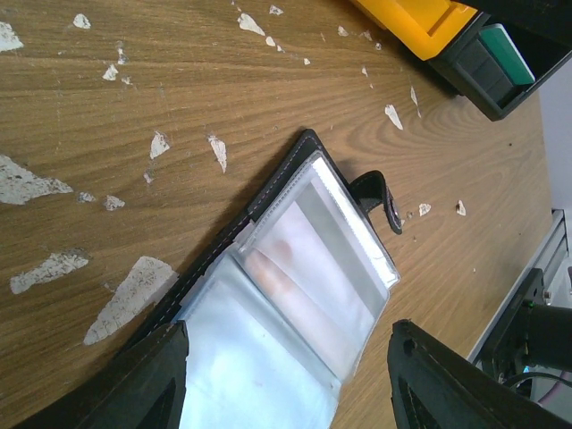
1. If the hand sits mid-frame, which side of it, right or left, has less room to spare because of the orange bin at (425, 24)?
right
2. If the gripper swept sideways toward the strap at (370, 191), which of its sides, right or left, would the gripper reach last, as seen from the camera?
right
